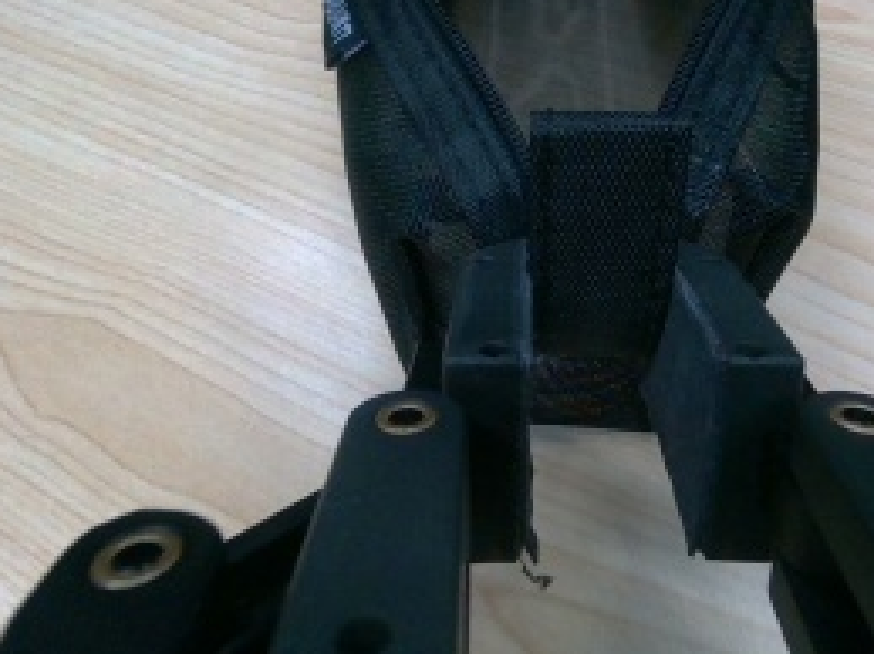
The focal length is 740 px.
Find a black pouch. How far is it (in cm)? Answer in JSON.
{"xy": [615, 25], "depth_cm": 24.0}
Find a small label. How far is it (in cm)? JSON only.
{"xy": [342, 35], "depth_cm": 11.8}
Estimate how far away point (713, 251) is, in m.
0.106
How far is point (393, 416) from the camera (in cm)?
7.2
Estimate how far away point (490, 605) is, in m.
0.129
